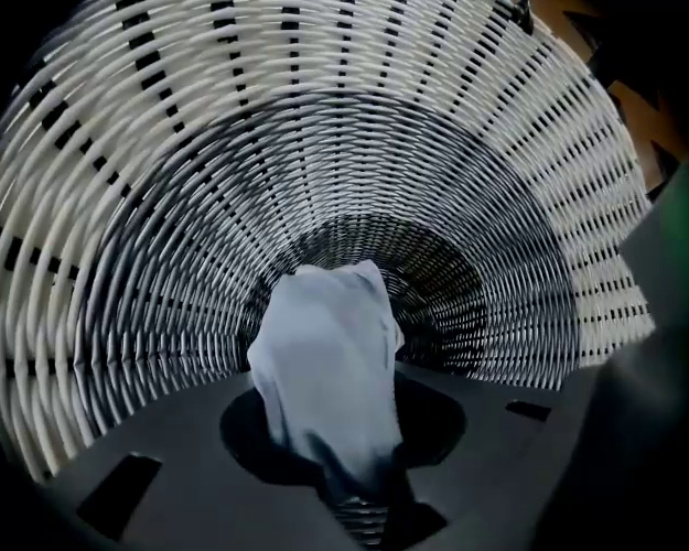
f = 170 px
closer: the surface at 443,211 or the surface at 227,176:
the surface at 227,176
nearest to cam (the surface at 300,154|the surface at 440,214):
the surface at 300,154
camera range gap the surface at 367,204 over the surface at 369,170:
39 mm
